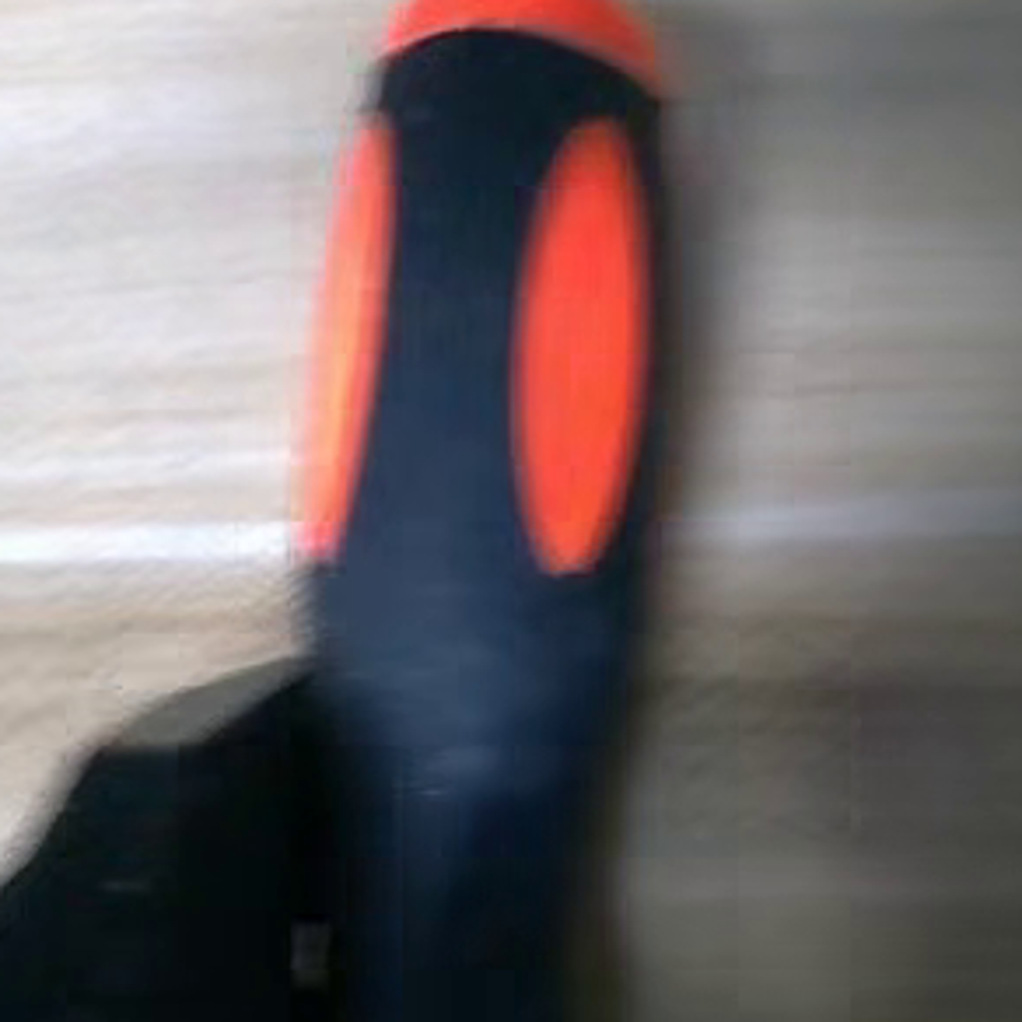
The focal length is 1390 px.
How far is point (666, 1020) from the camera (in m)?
0.100
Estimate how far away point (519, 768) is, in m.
0.088
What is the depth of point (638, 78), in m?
0.102
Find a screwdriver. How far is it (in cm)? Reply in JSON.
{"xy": [491, 330], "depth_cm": 9.3}
